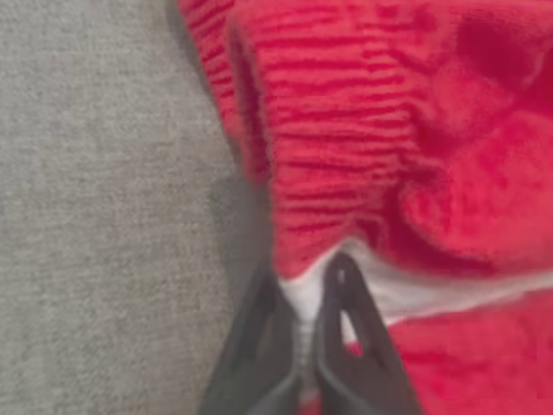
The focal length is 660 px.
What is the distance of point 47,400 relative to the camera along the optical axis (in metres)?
0.11

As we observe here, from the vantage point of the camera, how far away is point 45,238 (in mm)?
124

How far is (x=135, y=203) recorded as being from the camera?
13.1 centimetres

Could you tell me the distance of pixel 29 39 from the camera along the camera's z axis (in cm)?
14.6

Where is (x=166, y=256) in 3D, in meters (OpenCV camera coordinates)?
(-0.020, 0.009, 0.127)

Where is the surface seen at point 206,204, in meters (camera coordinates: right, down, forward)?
(-0.014, 0.000, 0.135)

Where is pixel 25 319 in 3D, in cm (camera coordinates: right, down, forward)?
(-4.3, 1.9, 11.6)

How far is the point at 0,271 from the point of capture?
0.391ft

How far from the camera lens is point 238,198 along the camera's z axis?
137mm

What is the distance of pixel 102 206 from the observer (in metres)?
0.13

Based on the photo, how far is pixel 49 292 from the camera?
11.9cm

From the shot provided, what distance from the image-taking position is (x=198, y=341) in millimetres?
121
